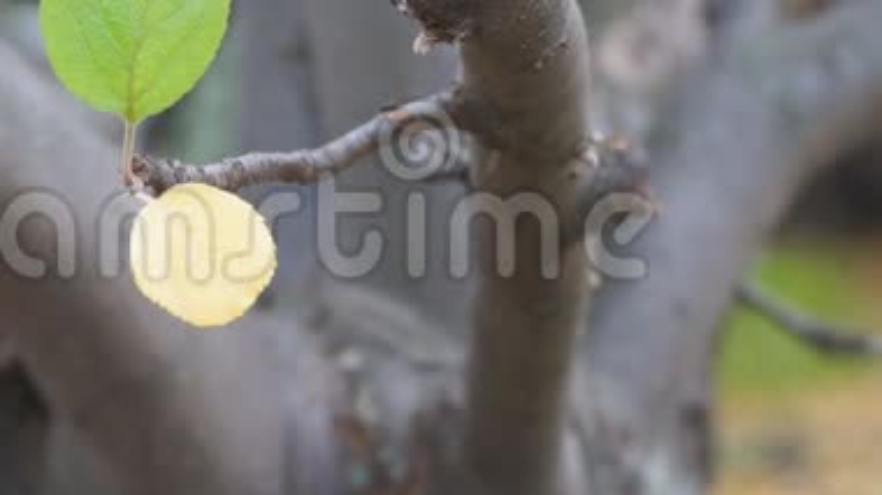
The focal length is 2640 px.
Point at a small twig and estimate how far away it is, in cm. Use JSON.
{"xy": [321, 156], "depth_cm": 59.1}
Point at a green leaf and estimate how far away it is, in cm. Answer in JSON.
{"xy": [135, 10], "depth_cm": 52.7}
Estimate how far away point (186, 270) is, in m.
0.51
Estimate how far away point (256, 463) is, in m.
0.82
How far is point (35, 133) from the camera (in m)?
0.73
